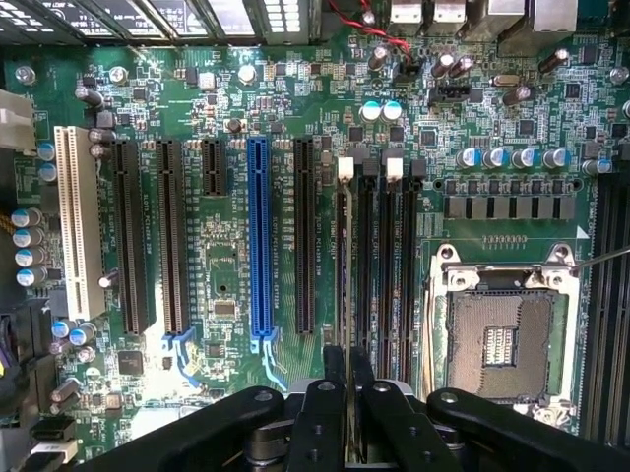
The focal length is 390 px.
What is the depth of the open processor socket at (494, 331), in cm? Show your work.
Real size ≈ 7.7 cm
Opposite edges: (422, 328), (575, 335)
Apparent size = √((575 - 422)² + (335 - 328)²) = 153 px
Distance = focal length · real size / apparent size = 390 · 7.7 / 153 = 19.6 cm
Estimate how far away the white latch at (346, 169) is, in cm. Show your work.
Real size ≈ 1.1 cm
Opposite edges: (346, 157), (346, 182)
Apparent size = 182 - 157 = 25 px
Distance = focal length · real size / apparent size = 390 · 1.1 / 25 = 17.2 cm
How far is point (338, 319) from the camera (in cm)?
18.9
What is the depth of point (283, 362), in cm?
19.3
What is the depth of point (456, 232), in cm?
18.5
